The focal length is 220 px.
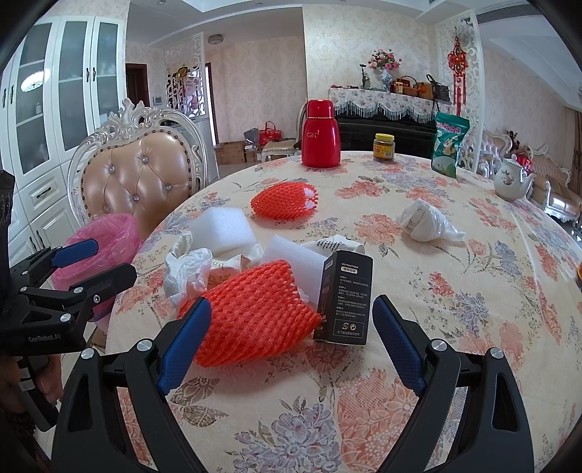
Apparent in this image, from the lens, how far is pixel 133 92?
2072 millimetres

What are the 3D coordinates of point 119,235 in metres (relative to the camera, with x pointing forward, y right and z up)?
(0.322, -0.317, 0.010)

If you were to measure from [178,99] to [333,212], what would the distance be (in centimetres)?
361.0

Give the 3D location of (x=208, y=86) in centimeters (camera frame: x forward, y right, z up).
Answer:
(315.7, -153.0, 280.6)

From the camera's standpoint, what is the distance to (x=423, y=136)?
2002 mm

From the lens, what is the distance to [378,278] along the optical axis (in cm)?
28.3

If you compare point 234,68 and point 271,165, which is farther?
point 234,68

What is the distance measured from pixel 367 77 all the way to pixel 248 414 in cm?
301.1

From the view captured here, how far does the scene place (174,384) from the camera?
0.215 ft

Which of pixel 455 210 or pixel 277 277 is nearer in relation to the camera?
pixel 277 277

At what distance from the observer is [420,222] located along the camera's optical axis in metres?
0.325

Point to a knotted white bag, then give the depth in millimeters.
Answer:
[426, 222], 318 millimeters

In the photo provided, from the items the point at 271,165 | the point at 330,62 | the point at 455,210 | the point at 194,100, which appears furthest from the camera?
the point at 194,100

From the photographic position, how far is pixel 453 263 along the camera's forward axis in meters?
0.291

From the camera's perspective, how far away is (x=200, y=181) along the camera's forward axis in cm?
69.7

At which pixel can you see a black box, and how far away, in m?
(344, 297), 0.186 m

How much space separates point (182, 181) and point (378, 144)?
28.81 inches

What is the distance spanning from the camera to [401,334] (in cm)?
8.2

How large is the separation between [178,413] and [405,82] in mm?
3115
